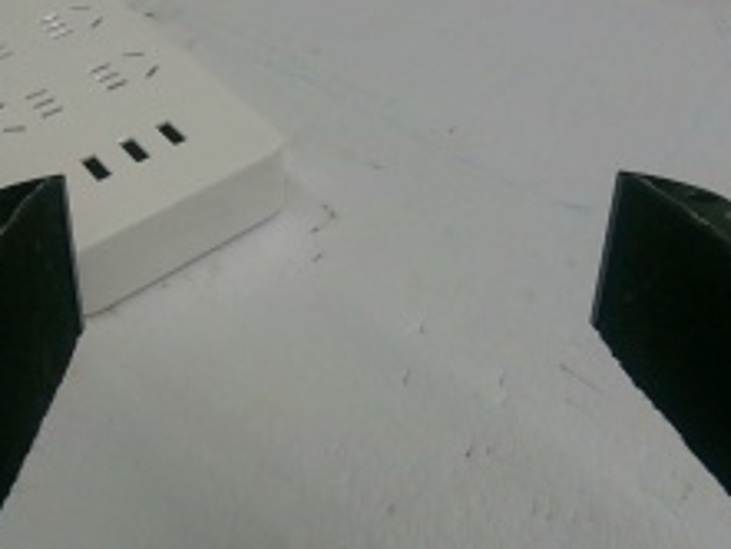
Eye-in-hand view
### How far is the surface at [653, 120] from me, looking through this camera?
about 0.308 m

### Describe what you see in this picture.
Between your two dark gripper fingers is a pale, scuffed surface, with part of a white power strip with several outlets lying on it at the upper left.

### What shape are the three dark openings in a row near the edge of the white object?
They are small rectangles.

### Find the depth of the strip near [61, 74].
about 0.246 m

### If you measured straight from the strip near [61, 74] to the surface at [170, 411] with a ruler, what would you get?
about 0.132 m

